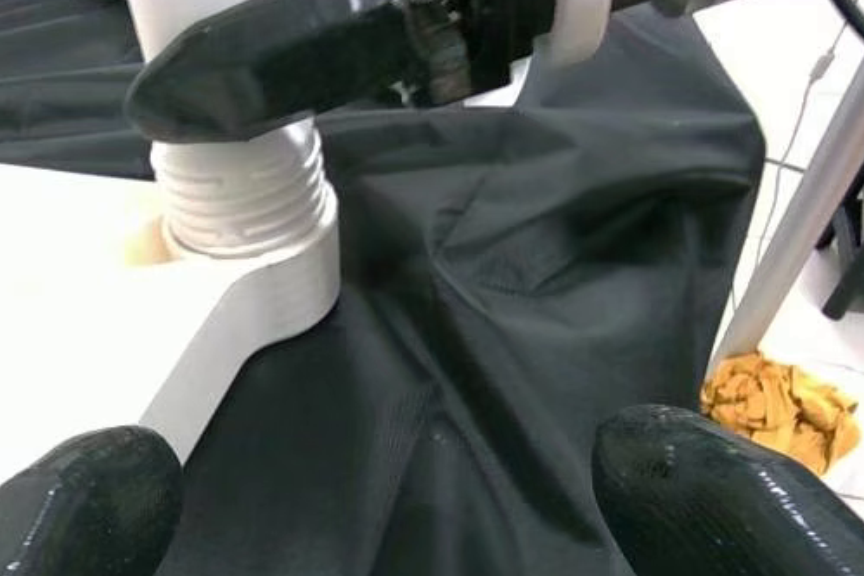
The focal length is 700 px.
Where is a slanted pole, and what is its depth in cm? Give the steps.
Location: (802, 203)
Edges: (790, 204), (829, 224)
Span in pixels = √((829 − 790)² + (224 − 204)²) = 44 px
Actual span ≈ 4.4 cm
Distance from the camera = focal length × actual span ÷ span in pixels = 700 × 4.4 ÷ 44 = 70.0 cm
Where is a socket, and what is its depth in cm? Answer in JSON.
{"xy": [246, 210], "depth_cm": 19.6}
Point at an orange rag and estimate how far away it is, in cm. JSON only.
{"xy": [778, 403], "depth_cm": 85.0}
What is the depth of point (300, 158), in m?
0.20
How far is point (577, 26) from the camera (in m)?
0.16
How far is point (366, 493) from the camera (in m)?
0.17
